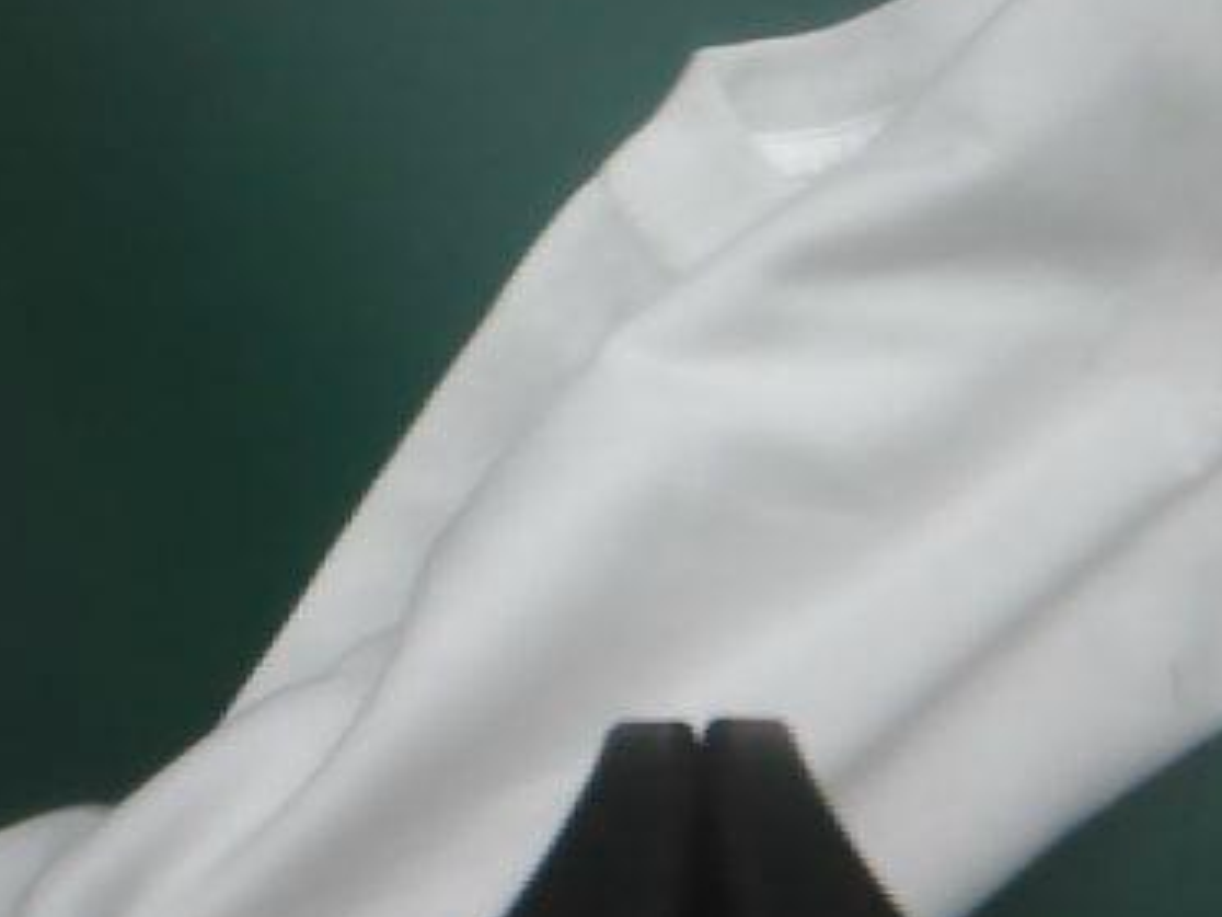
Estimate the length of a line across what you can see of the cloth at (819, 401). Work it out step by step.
True span ≈ 13.1 cm
Edge pixels: (631, 135), (1104, 802)
Apparent span = sqrt((1104 - 631)^2 + (802 - 135)^2) = 818 px
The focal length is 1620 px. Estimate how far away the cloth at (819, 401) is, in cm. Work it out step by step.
Distance = focal length * true span / apparent span = 1620 * 13.1 / 818 = 25.9 cm
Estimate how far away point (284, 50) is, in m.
0.280
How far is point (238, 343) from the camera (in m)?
0.281
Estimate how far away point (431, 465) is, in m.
0.272
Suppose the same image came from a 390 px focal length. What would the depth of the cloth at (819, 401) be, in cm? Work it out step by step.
Distance = focal length * true span / apparent span = 390 * 13.1 / 818 = 6.2 cm
